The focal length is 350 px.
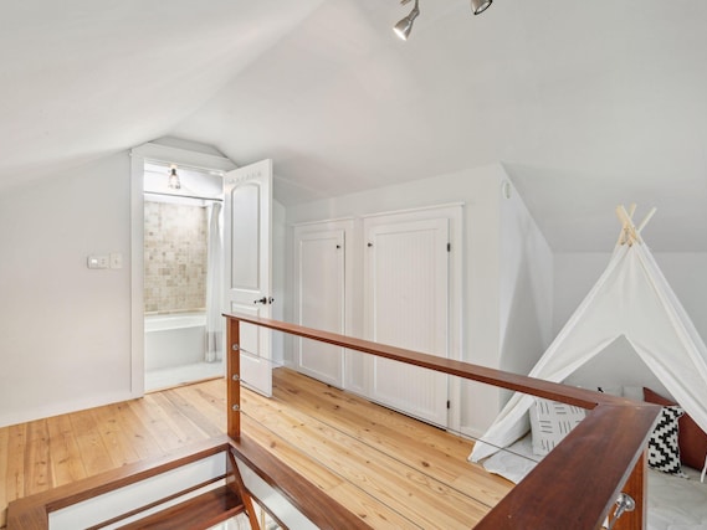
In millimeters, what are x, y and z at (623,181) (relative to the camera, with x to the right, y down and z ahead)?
(1638, -508, 2236)

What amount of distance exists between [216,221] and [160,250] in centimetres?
102

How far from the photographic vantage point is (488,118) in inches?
85.6

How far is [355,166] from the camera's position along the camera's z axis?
3.05 m

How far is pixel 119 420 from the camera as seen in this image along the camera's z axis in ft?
8.72

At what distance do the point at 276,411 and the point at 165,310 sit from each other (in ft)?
9.81

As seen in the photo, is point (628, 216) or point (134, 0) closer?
point (134, 0)

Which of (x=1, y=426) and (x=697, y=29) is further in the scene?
(x=1, y=426)

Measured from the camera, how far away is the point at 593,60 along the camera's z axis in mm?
1700

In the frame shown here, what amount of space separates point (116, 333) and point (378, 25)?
309 centimetres

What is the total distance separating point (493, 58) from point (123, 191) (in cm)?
302

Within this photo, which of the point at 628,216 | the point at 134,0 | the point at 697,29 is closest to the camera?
the point at 134,0

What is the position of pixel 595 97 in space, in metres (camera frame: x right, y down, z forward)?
(1.22, -0.85, 1.85)

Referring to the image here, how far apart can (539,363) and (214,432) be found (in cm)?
228

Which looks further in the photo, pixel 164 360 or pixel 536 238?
pixel 164 360

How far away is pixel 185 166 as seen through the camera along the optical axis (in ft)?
11.0

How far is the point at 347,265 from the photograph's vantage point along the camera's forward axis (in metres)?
3.47

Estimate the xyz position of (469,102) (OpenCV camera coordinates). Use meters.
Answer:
(0.68, -0.96, 2.12)

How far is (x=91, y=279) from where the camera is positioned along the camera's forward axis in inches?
113

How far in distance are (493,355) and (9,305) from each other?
3.57m

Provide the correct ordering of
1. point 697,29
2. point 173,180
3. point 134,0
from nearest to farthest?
point 134,0, point 697,29, point 173,180

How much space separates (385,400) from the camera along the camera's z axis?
311 cm

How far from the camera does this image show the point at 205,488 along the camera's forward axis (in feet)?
7.02
